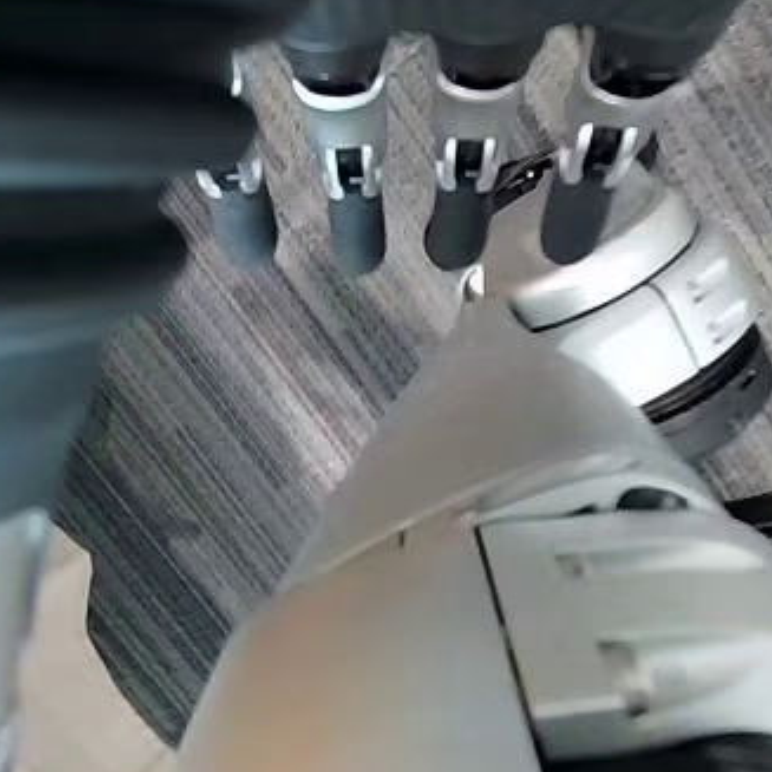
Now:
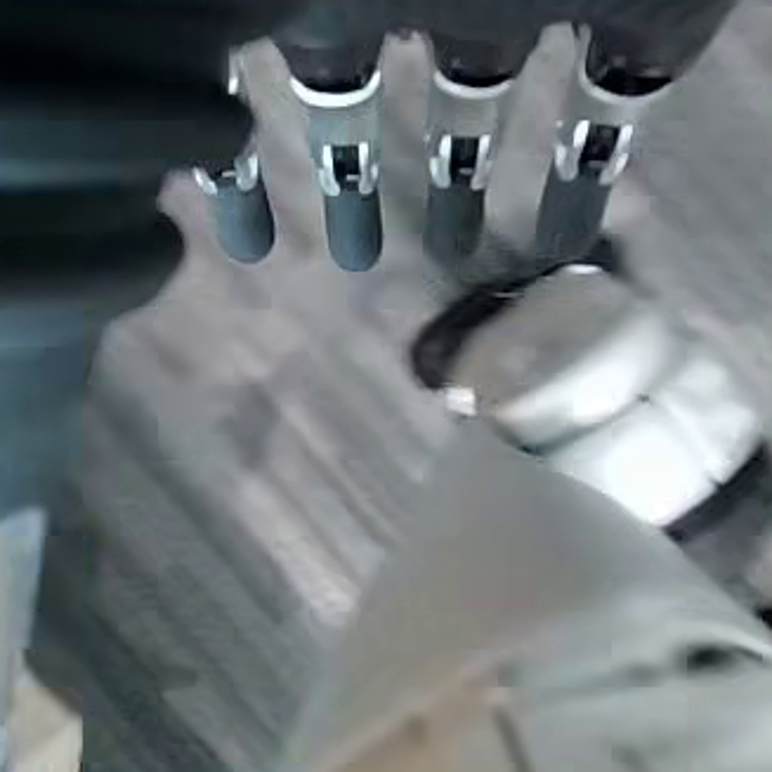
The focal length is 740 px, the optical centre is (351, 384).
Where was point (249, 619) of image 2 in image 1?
[250, 480]
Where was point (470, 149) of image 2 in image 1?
on the gripper
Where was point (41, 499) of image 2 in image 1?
on the gripper
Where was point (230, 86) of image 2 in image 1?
on the gripper
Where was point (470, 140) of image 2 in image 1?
on the gripper
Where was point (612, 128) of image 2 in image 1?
on the gripper
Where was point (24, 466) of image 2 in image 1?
on the gripper
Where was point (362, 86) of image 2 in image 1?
on the gripper
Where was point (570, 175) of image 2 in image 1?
on the gripper
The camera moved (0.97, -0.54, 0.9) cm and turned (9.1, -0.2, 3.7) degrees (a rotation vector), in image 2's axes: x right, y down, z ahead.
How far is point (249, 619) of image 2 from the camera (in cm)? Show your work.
In image 1: (250, 480)
Lens distortion: small
Without the rotation = (250, 480) rotated by (-9.1, 0.2, -3.7) degrees = (260, 609)
Disparity in x = 260 - 249 = 11 px
Pixels from centre = 260 - 351 = -91 px
Depth = (focal length * move right - pixels from centre * move ahead) / disparity = (740 * 0.97 - (-91) * 0.9) / 11 = (717.8 - (-81.9)) / 11 = 799.7 / 11 = 72.7 cm
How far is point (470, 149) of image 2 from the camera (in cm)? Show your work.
In image 1: it moves with the camera, so can't triangulate
Estimated depth ~ 16.7 cm
